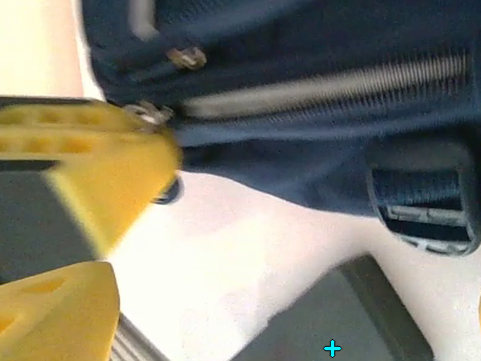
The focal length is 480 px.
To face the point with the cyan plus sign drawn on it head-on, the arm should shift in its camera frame down.
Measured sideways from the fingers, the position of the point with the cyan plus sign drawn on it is 2 centimetres to the right.
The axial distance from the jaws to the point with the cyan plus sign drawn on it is 12 centimetres.
